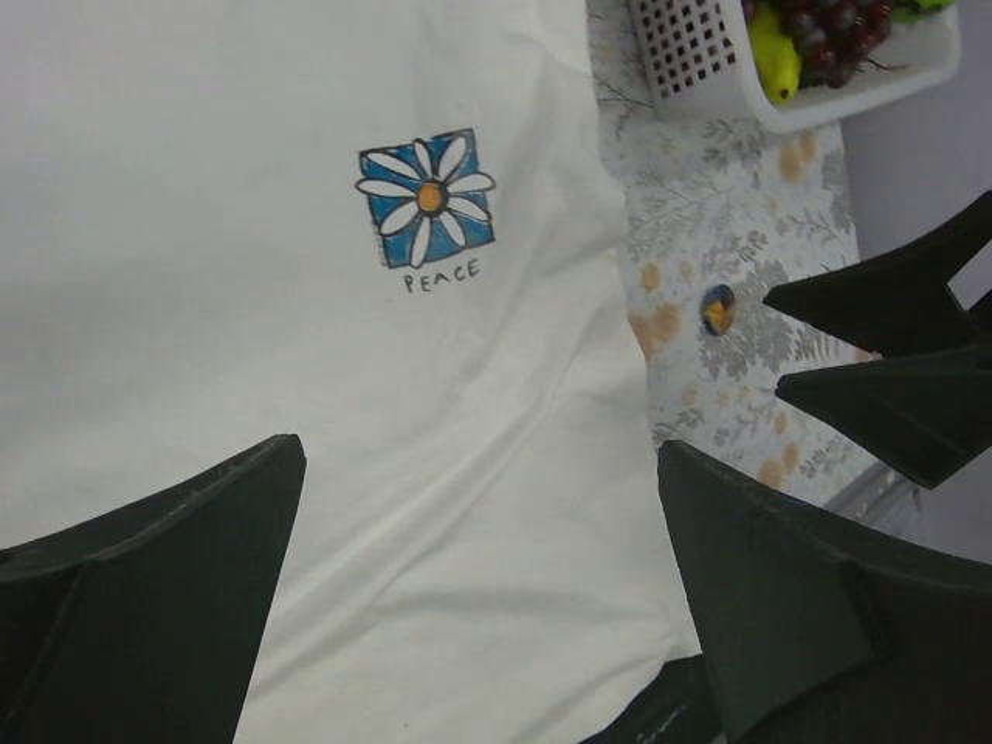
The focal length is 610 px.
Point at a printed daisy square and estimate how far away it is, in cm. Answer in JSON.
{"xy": [425, 186], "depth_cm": 35.9}
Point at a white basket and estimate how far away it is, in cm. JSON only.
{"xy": [693, 39], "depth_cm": 40.5}
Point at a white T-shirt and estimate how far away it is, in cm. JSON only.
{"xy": [321, 220], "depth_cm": 32.7}
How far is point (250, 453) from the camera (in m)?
0.127
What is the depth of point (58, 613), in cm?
6.5
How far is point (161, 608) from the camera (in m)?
0.086
